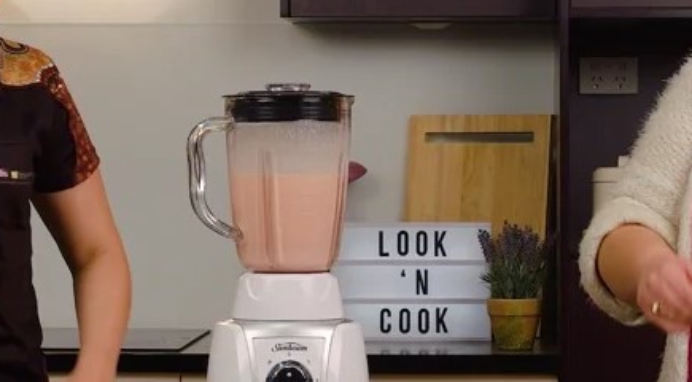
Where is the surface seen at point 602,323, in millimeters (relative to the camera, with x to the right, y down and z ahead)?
(475, 246, 3100)

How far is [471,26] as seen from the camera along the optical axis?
343 centimetres

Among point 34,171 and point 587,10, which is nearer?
point 34,171

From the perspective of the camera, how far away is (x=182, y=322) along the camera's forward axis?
348cm

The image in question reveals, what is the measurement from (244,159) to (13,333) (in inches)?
18.7

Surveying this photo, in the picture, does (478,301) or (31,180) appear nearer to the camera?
(31,180)

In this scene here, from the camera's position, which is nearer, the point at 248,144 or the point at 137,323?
the point at 248,144

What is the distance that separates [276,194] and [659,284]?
454 mm

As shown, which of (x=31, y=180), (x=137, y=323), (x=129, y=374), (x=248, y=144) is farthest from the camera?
(x=137, y=323)

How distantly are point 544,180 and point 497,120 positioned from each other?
155 mm

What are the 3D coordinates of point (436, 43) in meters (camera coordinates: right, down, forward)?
(0.19, -0.30, 3.44)

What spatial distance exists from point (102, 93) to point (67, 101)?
1.50m

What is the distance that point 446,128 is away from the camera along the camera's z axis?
340 centimetres

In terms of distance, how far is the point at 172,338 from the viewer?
323 centimetres

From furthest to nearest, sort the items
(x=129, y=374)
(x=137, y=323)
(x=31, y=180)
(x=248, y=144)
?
(x=137, y=323), (x=129, y=374), (x=31, y=180), (x=248, y=144)

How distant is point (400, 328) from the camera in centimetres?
314

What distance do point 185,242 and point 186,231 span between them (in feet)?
0.08

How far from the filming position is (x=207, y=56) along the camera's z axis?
11.4 feet

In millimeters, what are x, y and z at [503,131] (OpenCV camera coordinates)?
(319, -121, 3372)

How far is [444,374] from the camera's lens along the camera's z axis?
295 centimetres

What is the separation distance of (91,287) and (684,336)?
71cm

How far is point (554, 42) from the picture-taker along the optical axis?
340 cm

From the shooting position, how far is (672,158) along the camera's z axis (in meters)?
2.02
